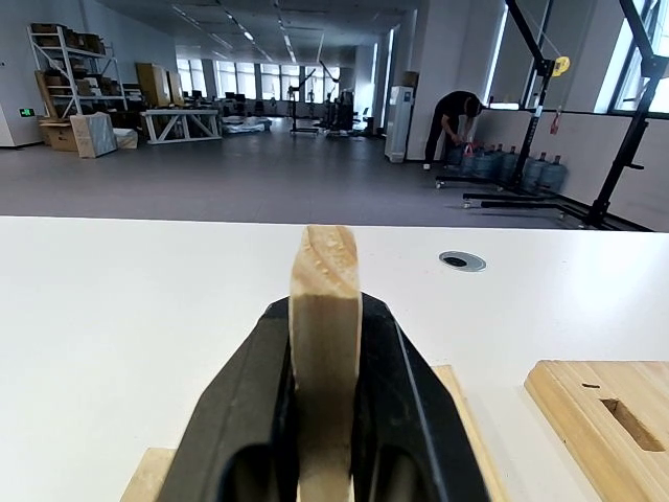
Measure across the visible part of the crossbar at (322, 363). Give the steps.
Physical span ≈ 1.3 cm
Opposite edges: (292, 363), (359, 363)
Span in pixels = 359 - 292 = 67 px
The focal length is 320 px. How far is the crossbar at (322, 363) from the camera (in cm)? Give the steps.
Depth = focal length · physical span / span in pixels = 320 · 1.3 / 67 = 6.2 cm
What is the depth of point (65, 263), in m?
0.361
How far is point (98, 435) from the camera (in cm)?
18.6
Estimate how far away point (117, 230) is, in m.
0.449
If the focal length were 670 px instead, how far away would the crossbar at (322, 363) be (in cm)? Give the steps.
Depth = focal length · physical span / span in pixels = 670 · 1.3 / 67 = 13.0 cm
